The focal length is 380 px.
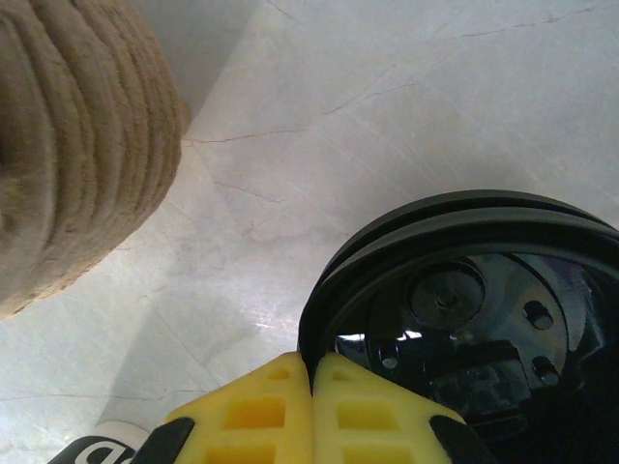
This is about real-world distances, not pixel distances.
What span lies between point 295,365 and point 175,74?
0.112m

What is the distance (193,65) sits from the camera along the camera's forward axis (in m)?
0.135

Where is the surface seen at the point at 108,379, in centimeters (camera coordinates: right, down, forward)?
(-10.4, 7.7, 19.9)

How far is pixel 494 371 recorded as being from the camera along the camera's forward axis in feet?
0.328

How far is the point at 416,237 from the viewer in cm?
7.6

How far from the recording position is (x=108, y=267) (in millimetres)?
175

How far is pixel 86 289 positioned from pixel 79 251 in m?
0.109

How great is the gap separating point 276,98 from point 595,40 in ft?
0.310

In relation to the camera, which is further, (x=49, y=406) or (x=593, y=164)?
(x=49, y=406)

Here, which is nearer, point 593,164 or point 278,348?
point 593,164

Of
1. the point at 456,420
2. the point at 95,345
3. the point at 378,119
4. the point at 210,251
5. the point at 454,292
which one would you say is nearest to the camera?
the point at 456,420

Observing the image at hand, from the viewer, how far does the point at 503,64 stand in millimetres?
111

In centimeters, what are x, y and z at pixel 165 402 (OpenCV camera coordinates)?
(-7.1, 8.7, 19.3)

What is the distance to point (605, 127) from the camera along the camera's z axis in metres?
0.110

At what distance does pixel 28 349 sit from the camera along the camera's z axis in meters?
0.208

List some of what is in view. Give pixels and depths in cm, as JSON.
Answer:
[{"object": "round black lid", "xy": [464, 290], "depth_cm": 9.8}]

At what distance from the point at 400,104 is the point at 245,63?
2.16 inches

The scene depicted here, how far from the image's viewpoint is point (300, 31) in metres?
0.123
